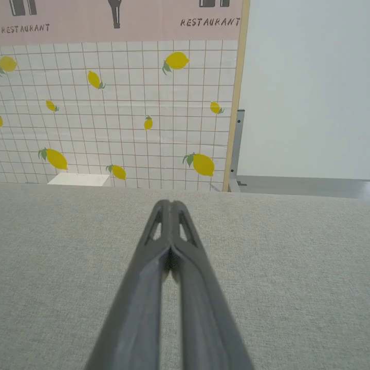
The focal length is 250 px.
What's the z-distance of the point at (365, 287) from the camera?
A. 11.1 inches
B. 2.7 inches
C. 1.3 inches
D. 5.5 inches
A.
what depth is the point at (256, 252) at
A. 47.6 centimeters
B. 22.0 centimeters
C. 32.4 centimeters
C.
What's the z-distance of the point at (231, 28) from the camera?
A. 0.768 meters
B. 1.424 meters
A.
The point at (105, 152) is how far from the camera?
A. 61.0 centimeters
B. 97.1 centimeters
B.
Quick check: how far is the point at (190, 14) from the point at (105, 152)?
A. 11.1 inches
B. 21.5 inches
B.
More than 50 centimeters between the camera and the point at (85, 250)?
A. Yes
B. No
B.
